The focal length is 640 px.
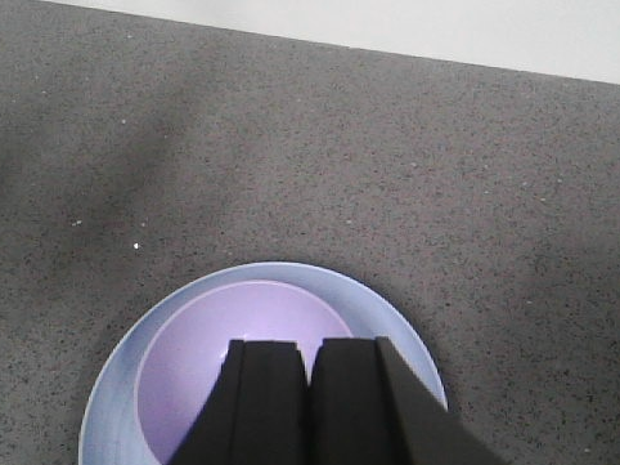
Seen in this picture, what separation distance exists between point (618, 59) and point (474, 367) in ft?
1.063

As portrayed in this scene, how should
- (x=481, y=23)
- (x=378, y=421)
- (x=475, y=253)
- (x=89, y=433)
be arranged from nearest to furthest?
1. (x=378, y=421)
2. (x=89, y=433)
3. (x=475, y=253)
4. (x=481, y=23)

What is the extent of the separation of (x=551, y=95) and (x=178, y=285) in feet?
1.225

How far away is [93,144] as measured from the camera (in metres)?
0.579

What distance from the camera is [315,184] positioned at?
53.4 cm

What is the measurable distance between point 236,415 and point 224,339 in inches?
13.13

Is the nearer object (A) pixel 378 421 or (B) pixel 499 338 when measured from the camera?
(A) pixel 378 421

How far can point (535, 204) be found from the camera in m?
0.510

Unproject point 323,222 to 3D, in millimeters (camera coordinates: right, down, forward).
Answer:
(11, -8, 509)

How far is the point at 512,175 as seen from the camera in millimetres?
529

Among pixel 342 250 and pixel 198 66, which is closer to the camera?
pixel 342 250

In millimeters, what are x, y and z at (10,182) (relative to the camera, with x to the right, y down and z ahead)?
(-259, -44, 557)

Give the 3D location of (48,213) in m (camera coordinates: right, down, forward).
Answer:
(-0.217, -0.016, 0.532)

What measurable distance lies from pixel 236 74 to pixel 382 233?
0.240 m

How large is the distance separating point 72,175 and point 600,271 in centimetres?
43.4

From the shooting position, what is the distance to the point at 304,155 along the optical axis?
554 millimetres

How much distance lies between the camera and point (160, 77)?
0.630 metres

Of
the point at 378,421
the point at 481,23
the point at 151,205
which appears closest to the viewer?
the point at 378,421

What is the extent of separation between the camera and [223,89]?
61.4 centimetres

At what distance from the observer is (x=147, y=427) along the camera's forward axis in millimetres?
362

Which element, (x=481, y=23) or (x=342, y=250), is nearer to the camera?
(x=342, y=250)

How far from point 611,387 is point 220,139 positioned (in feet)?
1.194

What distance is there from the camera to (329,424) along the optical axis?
0.307ft
